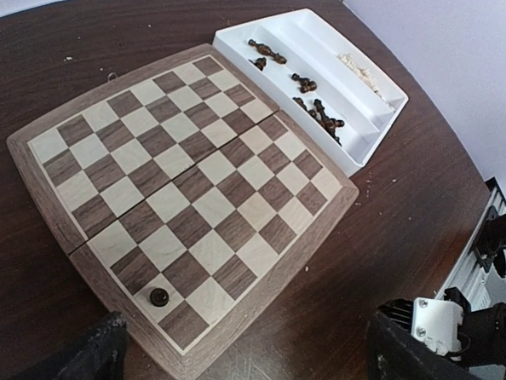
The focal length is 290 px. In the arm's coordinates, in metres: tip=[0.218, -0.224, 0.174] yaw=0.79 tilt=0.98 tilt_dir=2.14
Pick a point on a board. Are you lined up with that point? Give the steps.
Board: at (171, 180)
Going straight down, the gripper lands at: (192, 331)
Offset right in the image ≈ -0.030 m
Offset up in the image ≈ 0.131 m
Image right, in the arm's axes = (cos(yaw), sin(yaw)) = (cos(0.79), sin(0.79)) = (0.704, 0.710)
Image up, in the arm's axes = (-sin(yaw), cos(yaw)) = (-0.710, 0.704)
Move = offset right × image right + offset up × image up = -0.030 × (0.704, 0.710) + 0.131 × (-0.710, 0.704) = (-0.114, 0.071) m
Target = tip + move = (0.218, -0.224) + (-0.114, 0.071) = (0.104, -0.153) m
Length of the move = √((-0.114)² + 0.071²) = 0.134 m
Lined up (within 0.02 m)? 0.134 ≥ 0.02, so no
